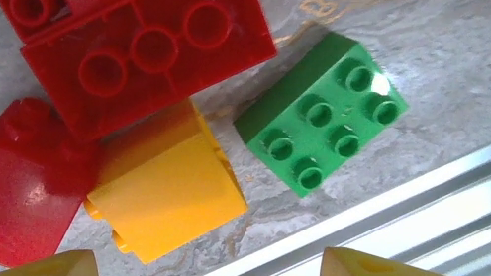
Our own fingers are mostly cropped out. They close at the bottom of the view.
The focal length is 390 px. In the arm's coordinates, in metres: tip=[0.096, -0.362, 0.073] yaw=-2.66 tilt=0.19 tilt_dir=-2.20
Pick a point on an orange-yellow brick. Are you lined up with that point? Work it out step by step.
Orange-yellow brick: pixel (168, 188)
Spot straight below the gripper: (191, 204)
Gap right in the image ≈ -0.007 m
Gap up in the image ≈ 0.006 m
Image right, in the arm's axes = (cos(yaw), sin(yaw)) = (cos(-2.66), sin(-2.66)) = (-0.886, -0.463)
Image up, in the arm's axes = (-sin(yaw), cos(yaw)) = (0.463, -0.886)
Move = gap right × image right + gap up × image up = -0.007 × (-0.886, -0.463) + 0.006 × (0.463, -0.886) = (0.009, -0.002) m
Goal = tip + move = (0.096, -0.362) + (0.009, -0.002) = (0.105, -0.364) m
Distance to move = √(0.009² + (-0.002)²) = 0.009 m
Lined up (within 0.02 m)? 0.009 < 0.02, so yes
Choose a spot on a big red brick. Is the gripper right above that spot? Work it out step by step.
Big red brick: pixel (148, 59)
Spot straight below the gripper: (191, 204)
Gap right in the image ≈ -0.011 m
Gap up in the image ≈ 0.044 m
Image right, in the arm's axes = (cos(yaw), sin(yaw)) = (cos(-2.66), sin(-2.66)) = (-0.886, -0.463)
Image up, in the arm's axes = (-sin(yaw), cos(yaw)) = (0.463, -0.886)
Move = gap right × image right + gap up × image up = -0.011 × (-0.886, -0.463) + 0.044 × (0.463, -0.886) = (0.030, -0.034) m
Goal = tip + move = (0.096, -0.362) + (0.030, -0.034) = (0.126, -0.396) m
Distance to move = √(0.030² + (-0.034)²) = 0.045 m
Lined up (within 0.02 m)? 0.045 ≥ 0.02, so no
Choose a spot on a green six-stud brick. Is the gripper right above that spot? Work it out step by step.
Green six-stud brick: pixel (321, 125)
Spot straight below the gripper: (191, 204)
Gap right in the image ≈ 0.043 m
Gap up in the image ≈ 0.020 m
Image right, in the arm's axes = (cos(yaw), sin(yaw)) = (cos(-2.66), sin(-2.66)) = (-0.886, -0.463)
Image up, in the arm's axes = (-sin(yaw), cos(yaw)) = (0.463, -0.886)
Move = gap right × image right + gap up × image up = 0.043 × (-0.886, -0.463) + 0.020 × (0.463, -0.886) = (-0.029, -0.038) m
Goal = tip + move = (0.096, -0.362) + (-0.029, -0.038) = (0.067, -0.400) m
Distance to move = √((-0.029)² + (-0.038)²) = 0.048 m
Lined up (within 0.02 m)? 0.048 ≥ 0.02, so no
